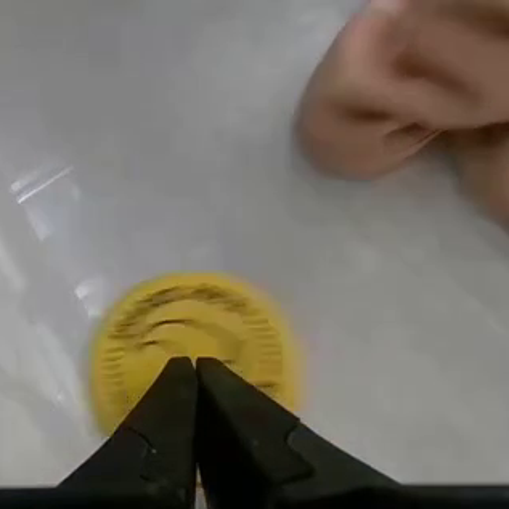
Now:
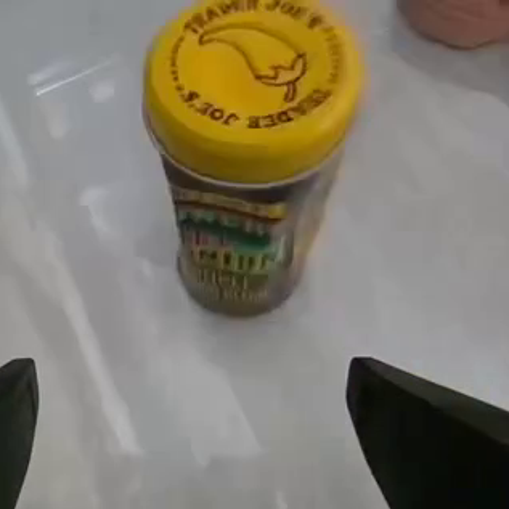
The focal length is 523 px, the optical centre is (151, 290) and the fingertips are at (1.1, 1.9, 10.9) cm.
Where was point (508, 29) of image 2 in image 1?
[397, 160]
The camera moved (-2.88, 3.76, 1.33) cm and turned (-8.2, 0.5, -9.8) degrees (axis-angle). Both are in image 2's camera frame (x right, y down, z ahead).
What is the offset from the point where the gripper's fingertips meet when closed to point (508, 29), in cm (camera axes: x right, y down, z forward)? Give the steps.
In image 1: (397, 160)
Lens distortion: small
Without the rotation = (397, 160) rotated by (8.2, -0.5, 9.8) degrees = (427, 124)
Parallax in y = 124 - 29 = 95 px
Pixels from centre = 124 - 290 = -166 px
Depth = (focal length × move down - pixels from centre × move ahead) / parallax = (523 × 3.76 - (-166) × 1.33) / 95 = (1966.48 - (-220.78)) / 95 = 2187.26 / 95 = 23.0 cm
Right of the camera ≈ 15.9 cm
Down from the camera ≈ -11.6 cm
Offset = (right, down, depth) - fingertips = (15.9, -11.6, 23.0) - (1.1, 1.9, 10.9) = (14.8, -13.5, 12.1) cm
Between the fingers? no
